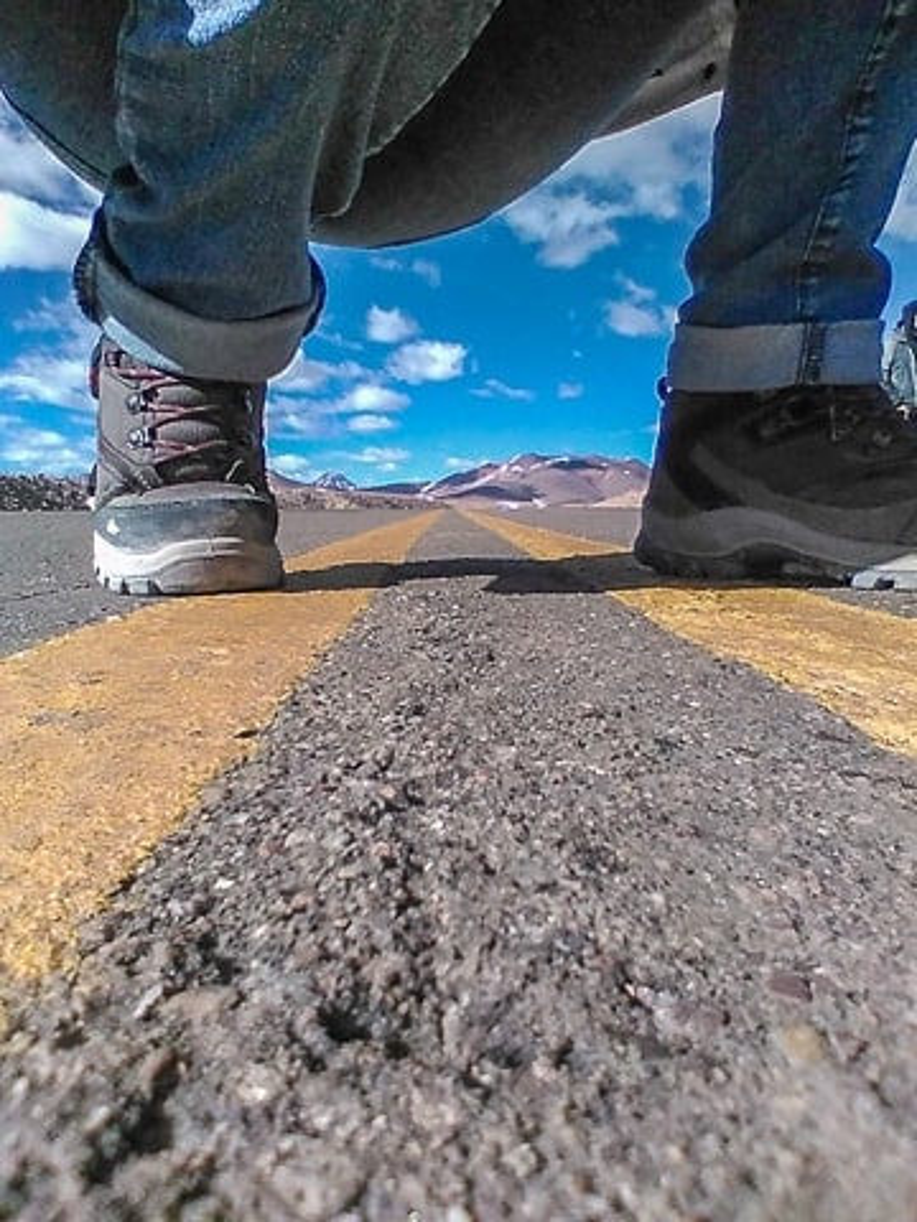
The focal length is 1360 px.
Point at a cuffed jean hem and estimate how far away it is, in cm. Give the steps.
Location: (194, 332)
Endpoints: (90, 309), (296, 350)
Span in the image = sqrt((296 - 90)^2 + (350 - 309)^2) = 210 px
True span ≈ 13.0 cm
Distance from the camera = focal length * true span / span in the image = 1360 * 13.0 / 210 = 84.2 cm
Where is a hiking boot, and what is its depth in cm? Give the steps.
Location: (179, 482)
Endpoints: (108, 339), (215, 591)
Span in the image = sqrt((215 - 108)^2 + (591 - 339)^2) = 274 px
True span ≈ 17.3 cm
Distance from the camera = focal length * true span / span in the image = 1360 * 17.3 / 274 = 85.9 cm
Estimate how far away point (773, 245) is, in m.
0.876
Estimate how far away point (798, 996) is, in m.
0.388
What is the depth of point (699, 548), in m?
0.919
